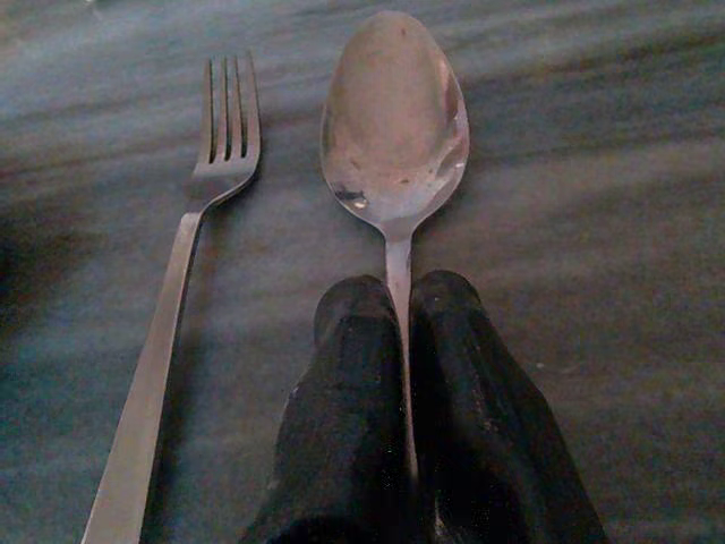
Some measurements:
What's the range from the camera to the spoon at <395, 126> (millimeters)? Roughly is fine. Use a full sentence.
The spoon at <395, 126> is at a depth of 124 millimeters.

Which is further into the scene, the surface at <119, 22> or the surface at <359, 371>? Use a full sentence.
When the surface at <119, 22> and the surface at <359, 371> are compared by camera distance, the farther is the surface at <119, 22>.

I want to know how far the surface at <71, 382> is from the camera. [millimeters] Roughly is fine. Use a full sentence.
The depth of the surface at <71, 382> is 105 millimeters.

